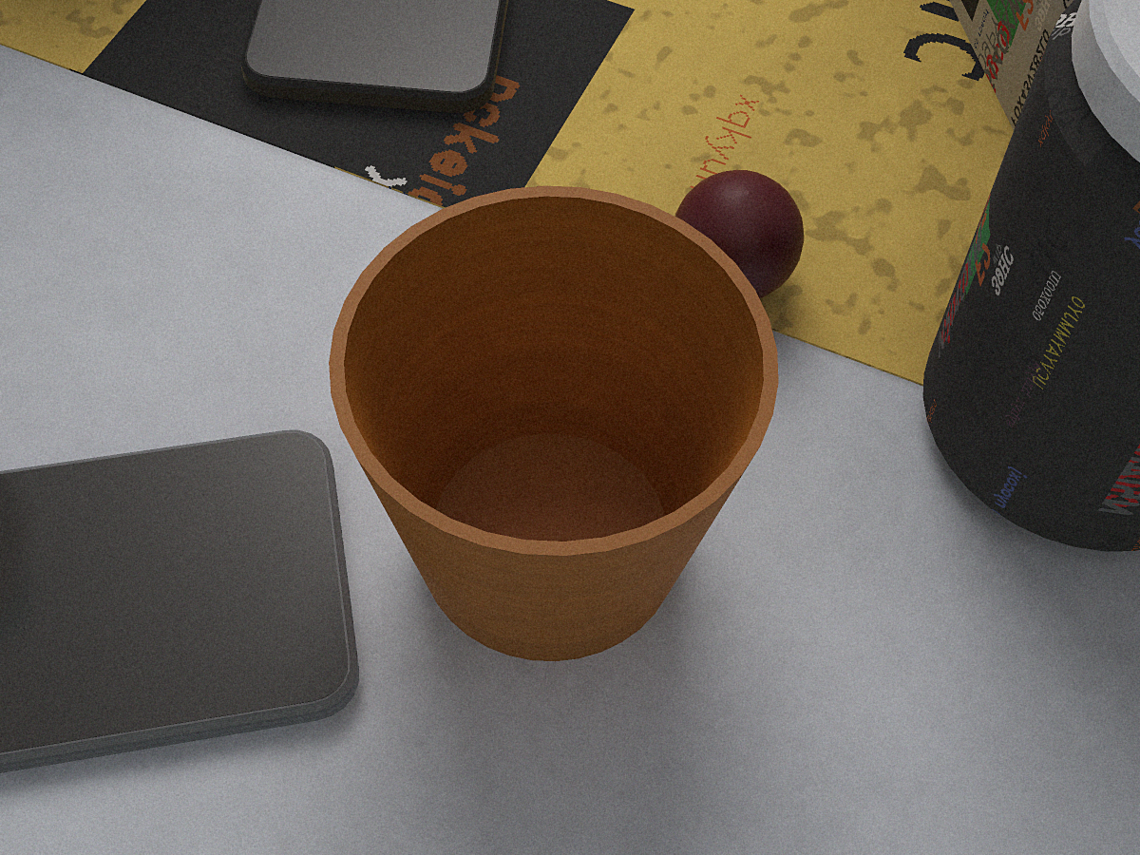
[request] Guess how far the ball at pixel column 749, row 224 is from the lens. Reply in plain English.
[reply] Roughly 392 millimeters from the viewpoint.
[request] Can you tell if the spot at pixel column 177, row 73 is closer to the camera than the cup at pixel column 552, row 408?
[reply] no
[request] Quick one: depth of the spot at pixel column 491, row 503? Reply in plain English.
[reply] Looks like 381 millimeters.
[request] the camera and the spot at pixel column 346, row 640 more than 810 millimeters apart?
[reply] no
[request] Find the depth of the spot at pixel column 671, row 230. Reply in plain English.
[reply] I'd say 333 millimeters.
